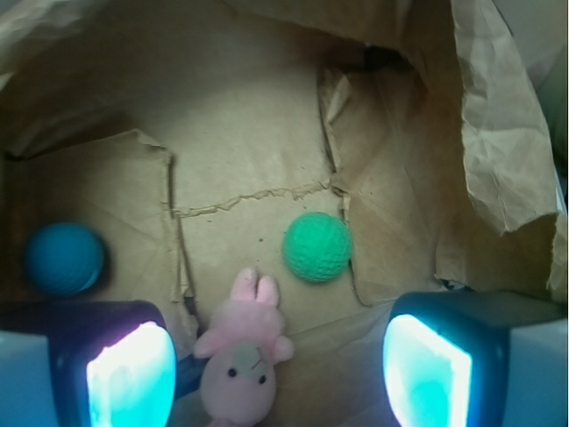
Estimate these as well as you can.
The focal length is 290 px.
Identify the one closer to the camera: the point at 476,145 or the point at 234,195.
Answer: The point at 476,145, it seems.
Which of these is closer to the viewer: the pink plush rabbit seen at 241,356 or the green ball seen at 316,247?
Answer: The pink plush rabbit, by the look of it.
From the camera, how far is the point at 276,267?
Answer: About 7.4 in.
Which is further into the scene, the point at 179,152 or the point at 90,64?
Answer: Looks like the point at 179,152.
